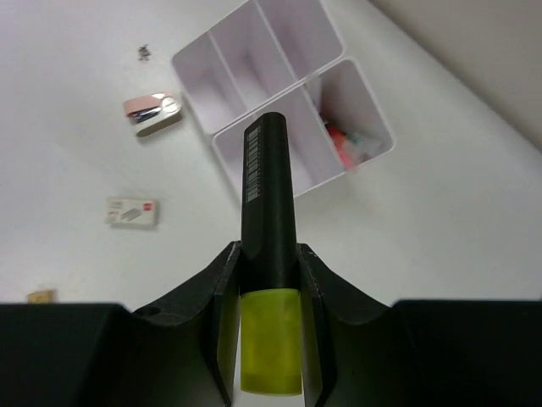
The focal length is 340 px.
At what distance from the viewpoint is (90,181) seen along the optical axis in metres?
0.40

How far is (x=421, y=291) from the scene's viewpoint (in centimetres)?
43.1

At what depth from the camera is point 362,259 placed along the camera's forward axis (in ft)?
1.40

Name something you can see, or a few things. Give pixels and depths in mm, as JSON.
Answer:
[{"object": "yellow highlighter", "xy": [267, 187], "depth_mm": 129}]

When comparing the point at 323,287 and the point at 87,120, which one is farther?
the point at 87,120

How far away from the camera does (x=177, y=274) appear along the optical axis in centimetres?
40.4

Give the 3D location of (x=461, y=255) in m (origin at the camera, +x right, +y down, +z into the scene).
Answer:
(0.259, 0.071, 0.441)

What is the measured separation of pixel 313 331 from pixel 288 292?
0.04 m

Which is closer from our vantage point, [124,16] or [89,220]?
[89,220]

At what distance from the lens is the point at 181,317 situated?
2.62 inches

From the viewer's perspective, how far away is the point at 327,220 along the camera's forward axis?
42.8cm

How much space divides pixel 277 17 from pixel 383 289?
0.34m

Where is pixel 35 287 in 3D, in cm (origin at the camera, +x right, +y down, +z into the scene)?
(-27.2, 10.0, 38.6)

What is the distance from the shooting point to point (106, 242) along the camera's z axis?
0.40 metres

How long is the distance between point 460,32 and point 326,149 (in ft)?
0.84

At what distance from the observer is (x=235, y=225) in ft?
1.36

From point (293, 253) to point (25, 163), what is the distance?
1.361 feet

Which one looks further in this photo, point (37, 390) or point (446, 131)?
point (446, 131)
